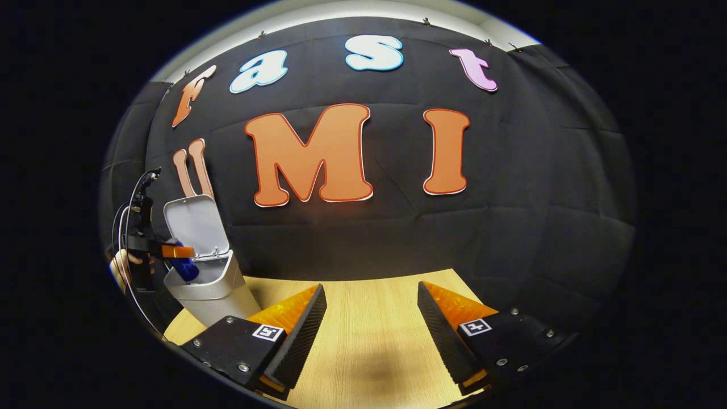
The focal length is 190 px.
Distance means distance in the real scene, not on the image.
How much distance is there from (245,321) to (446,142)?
1.911ft

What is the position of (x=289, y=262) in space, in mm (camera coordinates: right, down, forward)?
(-279, 214, 612)

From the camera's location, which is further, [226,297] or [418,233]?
[418,233]

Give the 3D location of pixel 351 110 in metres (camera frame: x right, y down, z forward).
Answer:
(-0.035, -0.306, 0.418)

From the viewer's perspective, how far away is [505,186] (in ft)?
1.70

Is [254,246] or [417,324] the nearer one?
[417,324]

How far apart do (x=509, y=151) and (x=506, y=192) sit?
0.578 feet

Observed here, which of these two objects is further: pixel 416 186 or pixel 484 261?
pixel 484 261

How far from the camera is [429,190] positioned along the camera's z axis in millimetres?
519

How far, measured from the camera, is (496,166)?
0.49 metres

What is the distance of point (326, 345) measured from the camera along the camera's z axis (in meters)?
0.36

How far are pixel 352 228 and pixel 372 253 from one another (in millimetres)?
129

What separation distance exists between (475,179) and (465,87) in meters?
0.36

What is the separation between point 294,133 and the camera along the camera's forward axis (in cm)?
43.3

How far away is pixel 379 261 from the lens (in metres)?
0.62

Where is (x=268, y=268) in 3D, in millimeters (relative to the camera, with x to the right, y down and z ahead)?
(-377, 254, 612)

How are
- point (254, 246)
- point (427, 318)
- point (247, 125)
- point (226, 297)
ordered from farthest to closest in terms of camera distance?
point (254, 246)
point (247, 125)
point (226, 297)
point (427, 318)

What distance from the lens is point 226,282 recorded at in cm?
28.8

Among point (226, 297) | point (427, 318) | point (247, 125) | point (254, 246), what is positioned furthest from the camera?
point (254, 246)

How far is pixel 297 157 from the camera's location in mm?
461

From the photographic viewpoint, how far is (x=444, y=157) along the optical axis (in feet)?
1.57

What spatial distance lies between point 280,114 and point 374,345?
0.77 m

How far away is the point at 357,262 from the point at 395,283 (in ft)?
0.58
